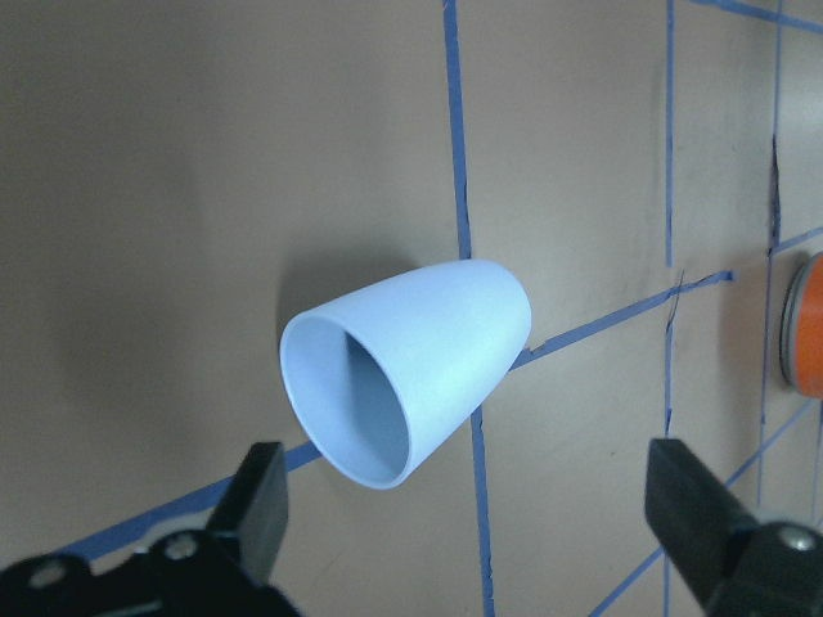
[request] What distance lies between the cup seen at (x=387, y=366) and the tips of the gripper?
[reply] About 6.7 centimetres straight-line.
